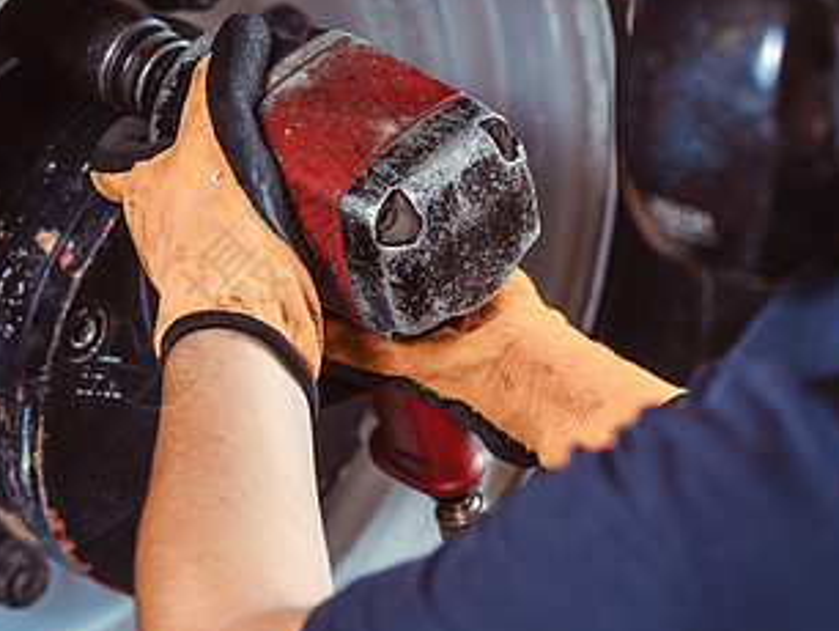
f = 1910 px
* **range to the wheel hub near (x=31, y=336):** 100.9 cm
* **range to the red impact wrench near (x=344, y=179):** 91.1 cm
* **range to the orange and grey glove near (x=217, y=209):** 92.7 cm
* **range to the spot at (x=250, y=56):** 94.7 cm
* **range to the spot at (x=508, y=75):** 127.7 cm
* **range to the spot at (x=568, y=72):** 125.1 cm
